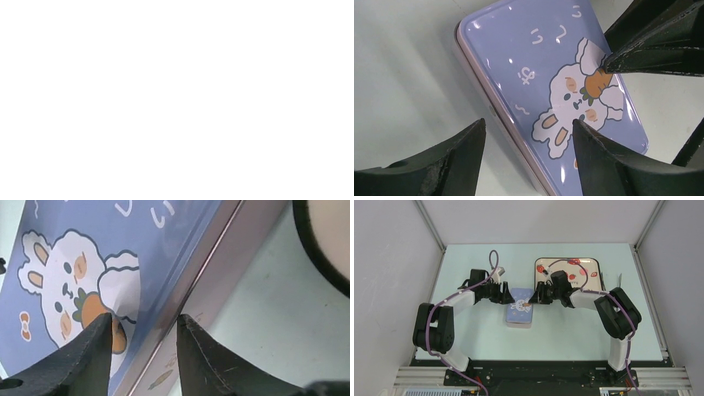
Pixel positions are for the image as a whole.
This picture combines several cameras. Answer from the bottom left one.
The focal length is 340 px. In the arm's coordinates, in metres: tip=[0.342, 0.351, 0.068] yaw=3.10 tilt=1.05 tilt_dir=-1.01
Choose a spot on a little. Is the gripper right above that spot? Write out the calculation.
Little: at (146, 322)
Spot straight below the gripper: (143, 321)
Offset right in the image ≈ 0.009 m
Offset up in the image ≈ 0.002 m
Image right, in the arm's axes = (cos(yaw), sin(yaw)) = (cos(3.10), sin(3.10)) = (-0.999, 0.042)
Image up, in the arm's axes = (-sin(yaw), cos(yaw)) = (-0.042, -0.999)
Move = offset right · image right + offset up · image up = 0.009 · (-0.999, 0.042) + 0.002 · (-0.042, -0.999) = (-0.009, -0.002) m
Goal = tip + move = (0.342, 0.351) + (-0.009, -0.002) = (0.333, 0.349) m
Length of the move = √((-0.009)² + (-0.002)²) = 0.009 m
Lined up (within 0.02 m)? 0.009 < 0.02, so yes
